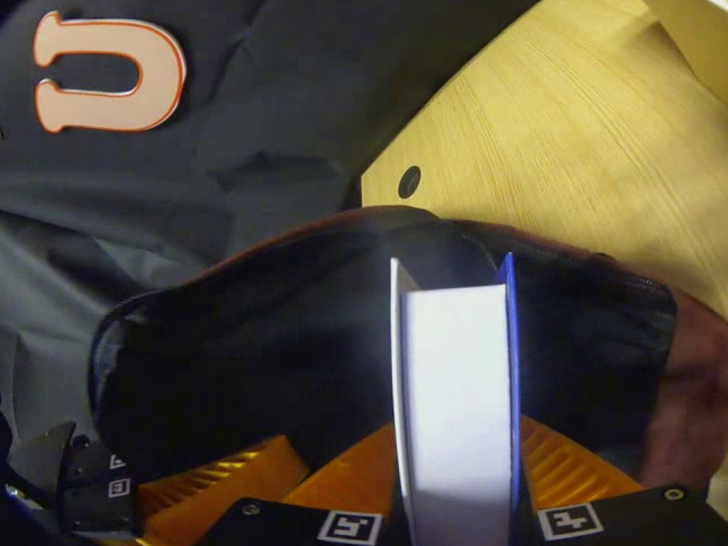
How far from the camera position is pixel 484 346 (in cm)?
10.6

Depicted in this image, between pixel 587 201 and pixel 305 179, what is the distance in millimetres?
523

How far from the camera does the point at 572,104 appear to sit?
0.289 m

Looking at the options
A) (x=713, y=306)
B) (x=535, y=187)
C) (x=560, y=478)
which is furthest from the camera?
(x=535, y=187)

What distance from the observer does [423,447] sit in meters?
0.102

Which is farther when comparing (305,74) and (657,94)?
(305,74)

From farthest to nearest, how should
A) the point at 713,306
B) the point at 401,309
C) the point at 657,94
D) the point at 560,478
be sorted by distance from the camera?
the point at 657,94
the point at 713,306
the point at 401,309
the point at 560,478

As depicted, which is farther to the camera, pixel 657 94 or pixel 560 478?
pixel 657 94

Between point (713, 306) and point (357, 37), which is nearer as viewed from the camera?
point (713, 306)

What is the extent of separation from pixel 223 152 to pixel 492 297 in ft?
1.927

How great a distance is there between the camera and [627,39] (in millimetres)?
222

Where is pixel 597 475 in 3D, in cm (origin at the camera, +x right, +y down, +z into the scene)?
(6.4, 7.0, 7.6)

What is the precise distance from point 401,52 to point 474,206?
265 millimetres

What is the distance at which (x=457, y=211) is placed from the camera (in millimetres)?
427

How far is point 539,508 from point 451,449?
0.118 ft

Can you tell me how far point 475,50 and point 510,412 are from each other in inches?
20.58

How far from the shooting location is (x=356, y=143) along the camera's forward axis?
59.6cm

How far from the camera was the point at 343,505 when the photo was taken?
8.2 centimetres

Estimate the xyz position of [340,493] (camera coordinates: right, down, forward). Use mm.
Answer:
(-11, 73, 90)

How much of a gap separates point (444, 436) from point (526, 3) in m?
0.549

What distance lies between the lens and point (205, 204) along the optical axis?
65.8 cm

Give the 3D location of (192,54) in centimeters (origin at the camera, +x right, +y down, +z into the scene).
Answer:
(-24.7, -31.0, 35.5)

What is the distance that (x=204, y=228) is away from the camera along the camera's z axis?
26.54 inches
